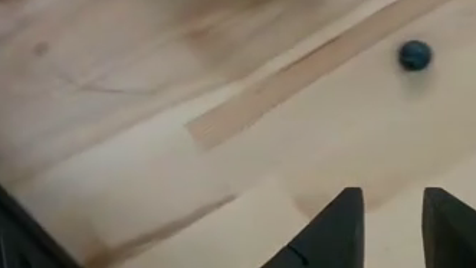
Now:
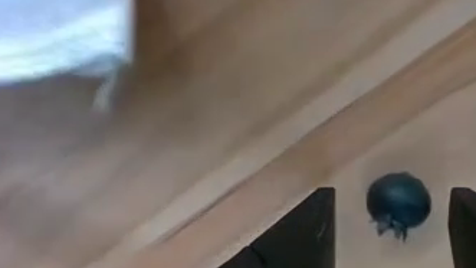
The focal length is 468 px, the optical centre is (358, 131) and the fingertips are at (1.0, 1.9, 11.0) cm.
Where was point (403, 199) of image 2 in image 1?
[419, 52]
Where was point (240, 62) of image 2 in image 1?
out of view
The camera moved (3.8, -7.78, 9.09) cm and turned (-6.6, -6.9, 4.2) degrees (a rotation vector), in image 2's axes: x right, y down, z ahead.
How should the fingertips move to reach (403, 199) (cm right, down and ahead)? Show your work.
Same point in image 1: (419, 52)
Lens distortion: small
With the camera's turn undone = (419, 52) rotated by (6.6, 6.9, -4.2) degrees = (472, -14)
Shift in y = -14 − 199 = -213 px
Pixels from centre = -14 − 131 = -145 px
Depth = (focal length × move down − pixels from centre × move ahead) / shift = (468 × (-7.78) − (-145) × 9.09) / (-213) = (-3641.04 − (-1318.05)) / (-213) = -2322.99 / (-213) = 10.9 cm
Right of the camera = (x − centre x) × depth / focal length = (403 − 358) × 10.9 / 468 = 1.0 cm
Down from the camera = (y − centre y) × depth / focal length = (199 − 131) × 10.9 / 468 = 1.6 cm
Offset = (right, down, depth) − fingertips = (1.0, 1.6, 10.9) − (1.0, 1.9, 11.0) = (0.0, -0.3, -0.1) cm
Is that point where the fingertips would close? yes
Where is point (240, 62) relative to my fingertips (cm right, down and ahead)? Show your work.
Same point in image 1: out of view, so can't triangulate
Estimated depth ≈ 9.9 cm
Right of the camera = (x − centre x) × depth / focal length = (240 − 358) × 9.9 / 468 = -2.5 cm
Down from the camera = (y − centre y) × depth / focal length = (62 − 131) × 9.9 / 468 = -1.5 cm
Offset = (right, down, depth) − fingertips = (-2.5, -1.5, 9.9) − (1.0, 1.9, 11.0) = (-3.5, -3.4, -1.1) cm
Is that point where the fingertips would close? no
